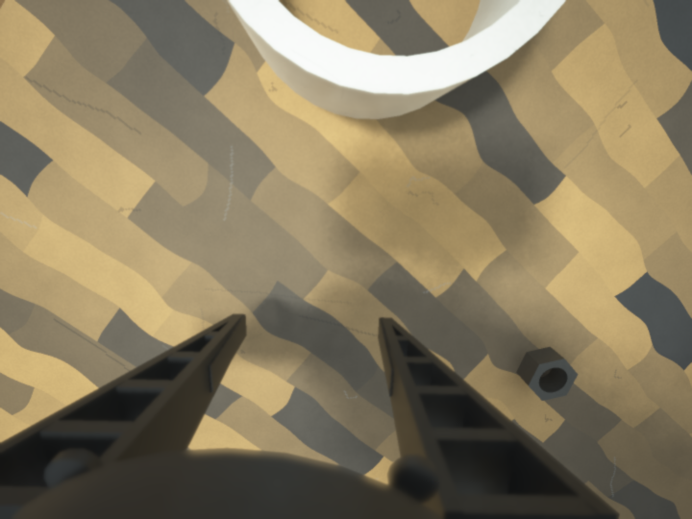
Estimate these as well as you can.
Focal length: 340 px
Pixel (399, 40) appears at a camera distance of 11.7 cm.
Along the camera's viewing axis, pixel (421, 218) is 13.5 cm out.
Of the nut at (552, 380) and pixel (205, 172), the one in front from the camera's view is pixel (205, 172).
